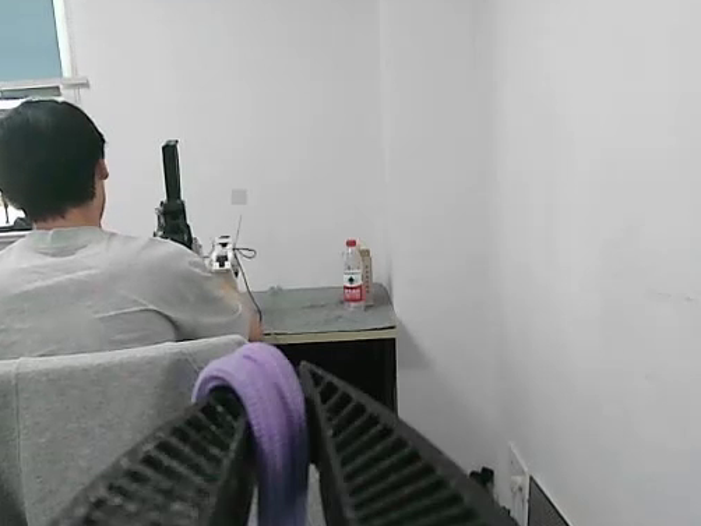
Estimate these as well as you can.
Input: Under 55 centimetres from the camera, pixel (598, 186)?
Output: no
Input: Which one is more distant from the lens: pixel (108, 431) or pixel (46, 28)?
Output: pixel (46, 28)
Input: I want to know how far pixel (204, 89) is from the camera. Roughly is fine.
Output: 211 centimetres
